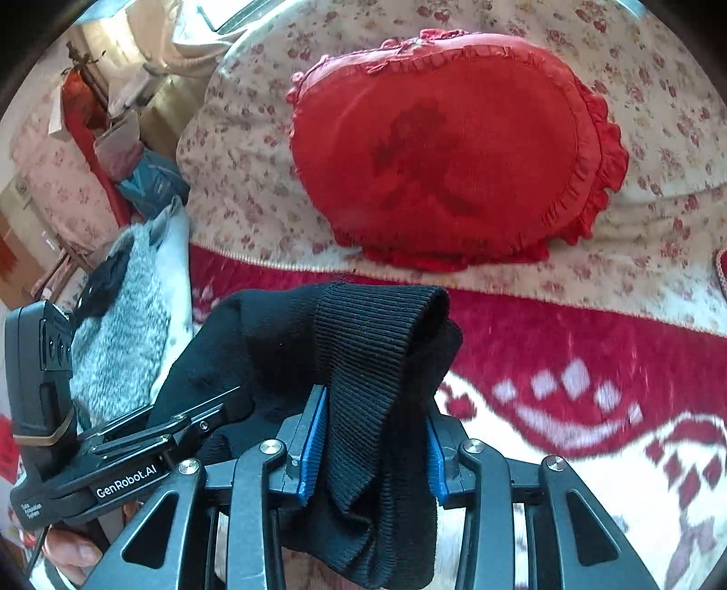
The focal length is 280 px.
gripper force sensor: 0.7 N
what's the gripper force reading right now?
0.7 N
Depth comparison between the spot at pixel [320, 448] and the spot at pixel [213, 154]: which is farther?
Out of the spot at pixel [320, 448] and the spot at pixel [213, 154], the one further from the camera is the spot at pixel [213, 154].
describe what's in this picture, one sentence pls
A gripper with blue pads is around a dark ribbed piece of fabric over a patterned bed-like surface, with a frilly cushion resting against floral fabric behind it.
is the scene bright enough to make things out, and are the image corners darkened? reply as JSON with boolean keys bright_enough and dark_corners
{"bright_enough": true, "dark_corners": true}
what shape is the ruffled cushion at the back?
roughly oval
The spot at [368, 363] and the spot at pixel [566, 300]: which is further from the camera?
Ranking the spot at [368, 363] and the spot at pixel [566, 300] by depth, the farther comes out as the spot at pixel [566, 300].
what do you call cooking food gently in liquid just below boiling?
simmering
Depth estimate for the spot at pixel [420, 253], please. (in millimetres)
The camera is separated from the spot at pixel [420, 253] by 336 mm.
What's the camera's distance to the spot at pixel [502, 190]? (in millimetres)
The spot at pixel [502, 190] appears at a camera distance of 240 mm.
